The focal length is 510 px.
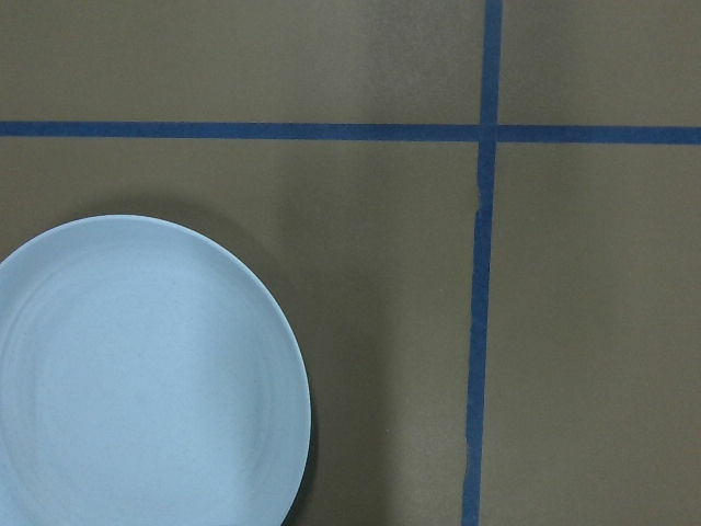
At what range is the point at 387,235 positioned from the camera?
30.4 centimetres

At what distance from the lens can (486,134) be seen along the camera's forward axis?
297 millimetres

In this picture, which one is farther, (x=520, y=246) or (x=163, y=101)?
(x=163, y=101)

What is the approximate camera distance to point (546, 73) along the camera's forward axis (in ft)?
0.962

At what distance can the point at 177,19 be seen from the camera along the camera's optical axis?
1.040 feet

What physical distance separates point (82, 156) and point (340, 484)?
263mm

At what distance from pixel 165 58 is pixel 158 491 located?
27.0 cm

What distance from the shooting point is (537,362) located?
0.967 ft

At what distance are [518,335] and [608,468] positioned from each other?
0.299 feet

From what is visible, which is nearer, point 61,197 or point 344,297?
point 344,297

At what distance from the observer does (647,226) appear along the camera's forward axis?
0.288m

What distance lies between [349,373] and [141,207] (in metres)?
0.167

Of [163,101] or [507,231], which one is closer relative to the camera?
[507,231]

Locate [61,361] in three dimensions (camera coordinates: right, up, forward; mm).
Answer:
(-183, -63, 319)

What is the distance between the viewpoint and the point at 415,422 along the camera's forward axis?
0.993ft

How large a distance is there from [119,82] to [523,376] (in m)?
0.307

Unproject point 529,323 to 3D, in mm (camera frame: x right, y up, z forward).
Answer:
(103, -36, 295)

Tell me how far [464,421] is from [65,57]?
33.9cm

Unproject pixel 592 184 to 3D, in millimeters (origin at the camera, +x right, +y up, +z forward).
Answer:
(138, 44, 291)

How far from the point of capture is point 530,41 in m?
0.294

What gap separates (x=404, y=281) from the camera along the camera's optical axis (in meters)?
0.303
